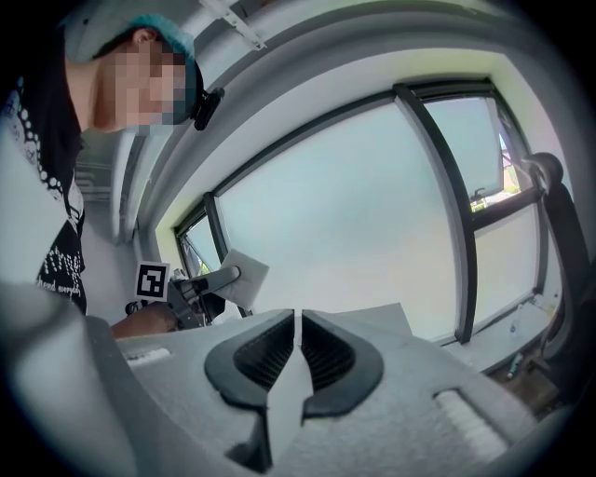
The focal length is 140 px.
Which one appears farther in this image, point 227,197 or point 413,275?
point 227,197

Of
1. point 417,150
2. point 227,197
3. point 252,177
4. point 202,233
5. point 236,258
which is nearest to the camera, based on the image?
point 236,258

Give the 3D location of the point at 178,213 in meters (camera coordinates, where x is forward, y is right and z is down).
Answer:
(1.206, -1.280, -0.265)

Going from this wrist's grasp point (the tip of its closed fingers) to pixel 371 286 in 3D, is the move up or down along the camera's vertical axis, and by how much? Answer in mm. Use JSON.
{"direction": "down", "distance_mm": 242}

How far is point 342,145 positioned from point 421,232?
0.69 m

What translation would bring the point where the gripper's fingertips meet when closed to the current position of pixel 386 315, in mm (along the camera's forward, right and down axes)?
(300, 308, 211)

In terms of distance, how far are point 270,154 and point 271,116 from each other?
0.939ft

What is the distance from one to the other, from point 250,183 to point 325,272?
0.88 metres

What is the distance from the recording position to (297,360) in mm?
334

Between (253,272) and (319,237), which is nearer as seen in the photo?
(253,272)

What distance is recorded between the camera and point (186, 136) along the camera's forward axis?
0.68 m

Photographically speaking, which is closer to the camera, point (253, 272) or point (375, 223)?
point (253, 272)

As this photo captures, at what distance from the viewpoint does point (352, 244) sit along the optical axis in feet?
2.65

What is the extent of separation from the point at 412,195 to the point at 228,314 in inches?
74.05

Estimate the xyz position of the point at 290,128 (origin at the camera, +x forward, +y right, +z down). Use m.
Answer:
(0.742, -0.060, -0.688)

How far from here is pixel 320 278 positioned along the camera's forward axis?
91.3 centimetres

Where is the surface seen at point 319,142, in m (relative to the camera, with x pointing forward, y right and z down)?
(0.799, 0.130, -0.624)

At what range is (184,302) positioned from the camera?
19.3 cm

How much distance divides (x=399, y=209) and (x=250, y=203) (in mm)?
1018

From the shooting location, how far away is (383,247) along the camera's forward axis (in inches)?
29.21

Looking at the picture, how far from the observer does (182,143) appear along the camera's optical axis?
2.366 ft

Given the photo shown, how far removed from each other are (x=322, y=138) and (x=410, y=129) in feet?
1.80

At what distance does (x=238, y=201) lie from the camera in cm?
110.8

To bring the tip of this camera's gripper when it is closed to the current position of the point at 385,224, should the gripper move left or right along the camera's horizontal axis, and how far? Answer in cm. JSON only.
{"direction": "right", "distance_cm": 49.0}

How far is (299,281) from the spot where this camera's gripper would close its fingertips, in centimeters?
90.9

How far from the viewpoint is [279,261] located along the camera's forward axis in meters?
1.02

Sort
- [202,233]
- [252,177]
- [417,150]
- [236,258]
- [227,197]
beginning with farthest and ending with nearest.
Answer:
1. [202,233]
2. [227,197]
3. [252,177]
4. [417,150]
5. [236,258]
